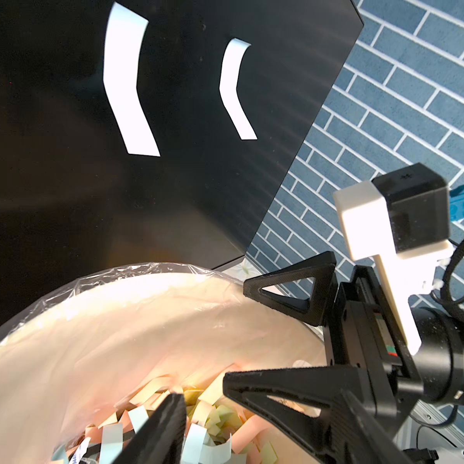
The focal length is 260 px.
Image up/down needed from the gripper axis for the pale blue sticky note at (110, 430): down
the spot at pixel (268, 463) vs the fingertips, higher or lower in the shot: lower
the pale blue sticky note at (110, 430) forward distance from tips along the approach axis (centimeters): 9.3
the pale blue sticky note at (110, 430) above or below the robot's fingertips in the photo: below
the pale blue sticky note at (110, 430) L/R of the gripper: left
